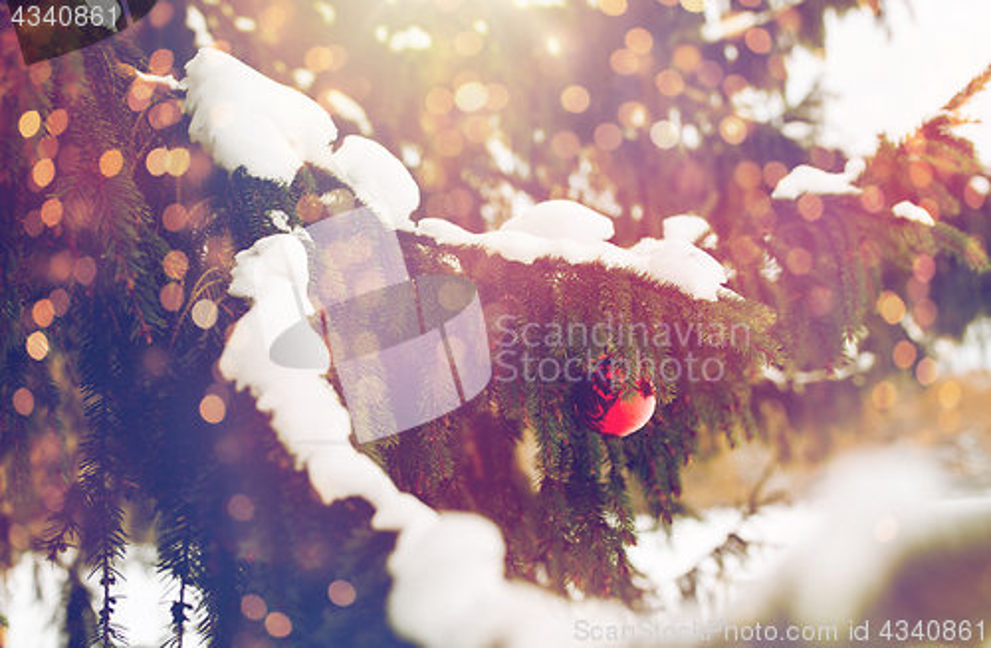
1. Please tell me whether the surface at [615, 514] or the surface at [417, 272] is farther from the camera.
the surface at [615, 514]
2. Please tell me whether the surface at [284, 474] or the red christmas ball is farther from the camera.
the red christmas ball
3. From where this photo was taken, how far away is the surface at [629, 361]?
about 42.2 cm
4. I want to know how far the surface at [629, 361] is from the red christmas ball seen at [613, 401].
about 5.8 cm
